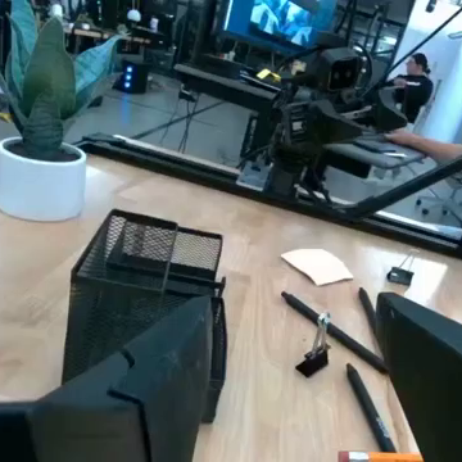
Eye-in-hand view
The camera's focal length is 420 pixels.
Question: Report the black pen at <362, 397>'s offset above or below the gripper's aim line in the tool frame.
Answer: Down by 0.19 meters

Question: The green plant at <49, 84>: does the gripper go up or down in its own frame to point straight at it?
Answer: Up

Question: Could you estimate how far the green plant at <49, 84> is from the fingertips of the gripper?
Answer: Around 0.43 meters

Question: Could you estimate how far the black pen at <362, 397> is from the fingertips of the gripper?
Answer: Around 0.27 meters

